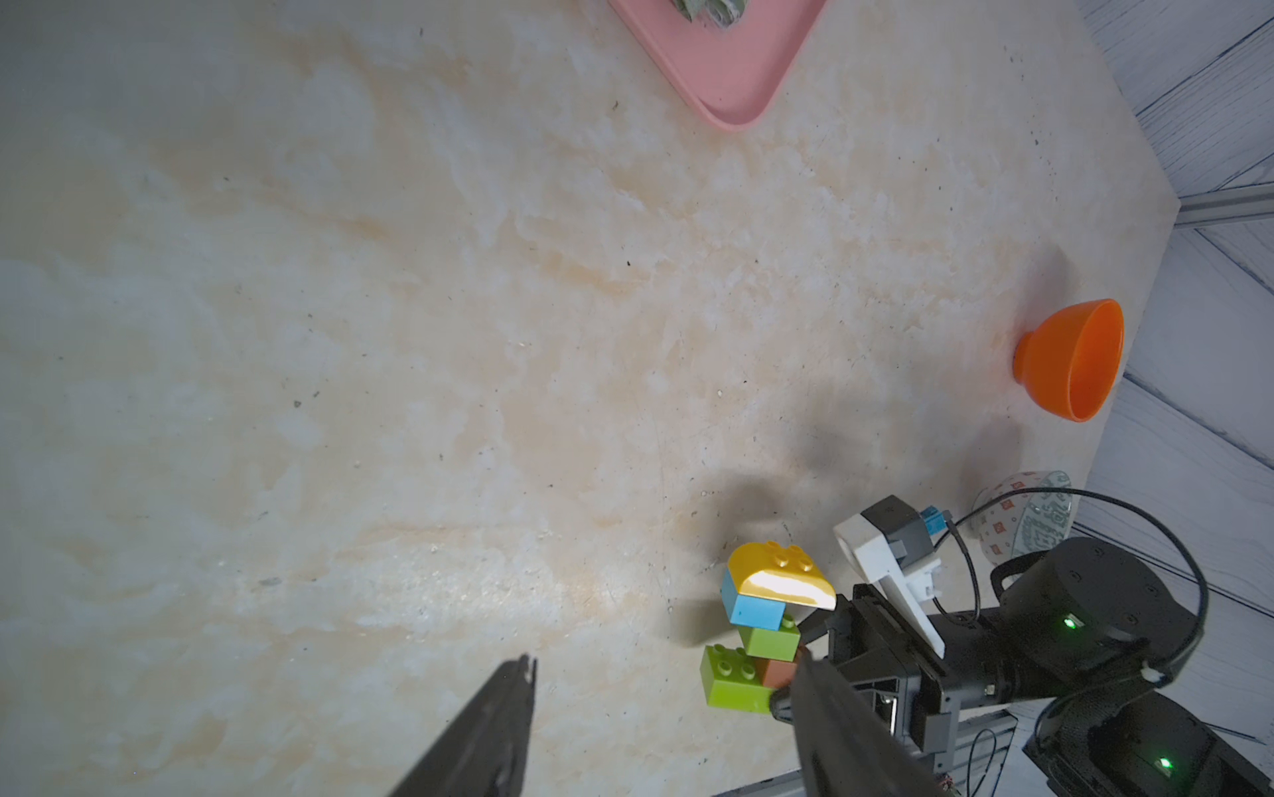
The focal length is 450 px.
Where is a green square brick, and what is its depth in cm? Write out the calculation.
Position in the image: (763, 643)
Opposite edges: (744, 649), (800, 634)
Size in the image = sqrt((800 - 744)**2 + (649 - 634)**2) = 58 px
Actual size ~ 3.7 cm
Depth = focal length * actual size / size in the image = 450 * 3.7 / 58 = 28.7 cm
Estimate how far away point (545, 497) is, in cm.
24.9
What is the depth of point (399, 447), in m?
0.209
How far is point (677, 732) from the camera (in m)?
0.332
